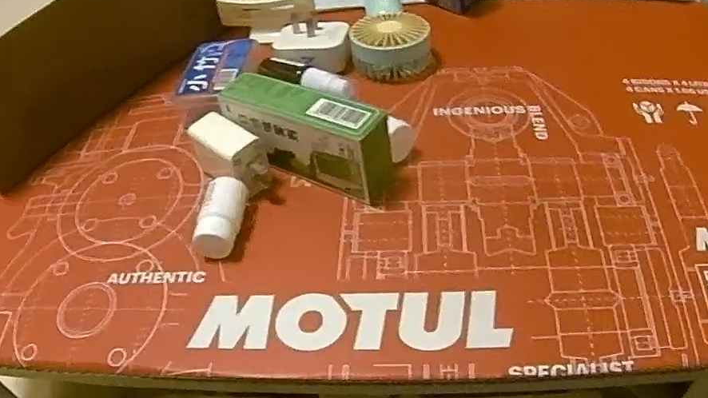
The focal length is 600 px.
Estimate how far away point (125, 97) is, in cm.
49.2
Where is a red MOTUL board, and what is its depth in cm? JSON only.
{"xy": [558, 216], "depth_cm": 34.1}
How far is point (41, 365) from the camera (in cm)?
33.8
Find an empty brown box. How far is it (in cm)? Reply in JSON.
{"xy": [78, 39], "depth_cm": 42.7}
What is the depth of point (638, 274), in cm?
30.7
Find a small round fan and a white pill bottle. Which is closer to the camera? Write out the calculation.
Small round fan: at (390, 39), depth ≈ 42.7 cm
White pill bottle: at (219, 212), depth ≈ 35.4 cm
Comparison: 35.4 < 42.7
Closer to the camera: white pill bottle
